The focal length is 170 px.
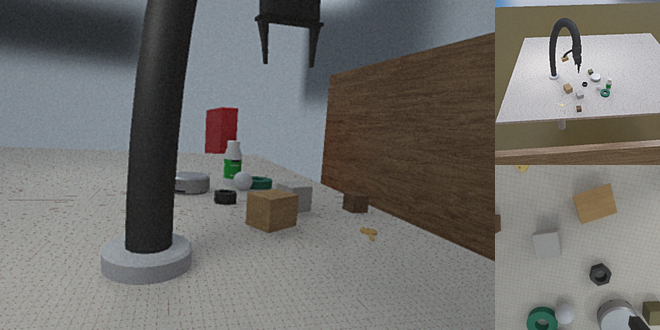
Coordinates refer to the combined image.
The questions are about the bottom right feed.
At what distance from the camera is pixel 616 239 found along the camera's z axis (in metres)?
0.34

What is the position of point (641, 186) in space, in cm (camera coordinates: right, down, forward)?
(11.5, -11.0, 31.3)

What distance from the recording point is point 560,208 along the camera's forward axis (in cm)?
31.6

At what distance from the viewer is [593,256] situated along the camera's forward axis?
0.35 meters

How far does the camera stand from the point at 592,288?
0.37 meters

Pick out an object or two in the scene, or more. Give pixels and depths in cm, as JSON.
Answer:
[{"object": "block", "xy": [595, 204], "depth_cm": 27.1}, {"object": "cube", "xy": [654, 313], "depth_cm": 34.9}, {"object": "can", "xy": [615, 319], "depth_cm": 34.9}, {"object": "ball", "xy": [564, 313], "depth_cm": 33.7}, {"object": "nut", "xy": [603, 278], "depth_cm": 35.0}]

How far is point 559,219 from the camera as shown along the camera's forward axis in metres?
0.32

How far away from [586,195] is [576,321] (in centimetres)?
28.4

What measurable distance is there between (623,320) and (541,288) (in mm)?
185

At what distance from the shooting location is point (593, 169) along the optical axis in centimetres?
30.1

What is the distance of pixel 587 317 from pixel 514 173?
0.34 m

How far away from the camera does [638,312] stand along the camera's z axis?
389mm

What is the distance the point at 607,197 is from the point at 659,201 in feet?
0.39

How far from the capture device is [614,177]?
0.31 metres

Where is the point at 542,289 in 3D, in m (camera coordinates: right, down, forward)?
(-0.078, 0.094, 0.362)
